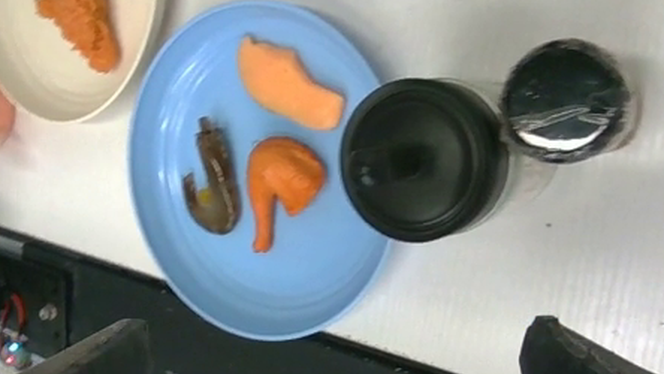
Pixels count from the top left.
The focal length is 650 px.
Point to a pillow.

can't see any pillow

Locate a small shiny-lidded jar with one point.

<566, 102>

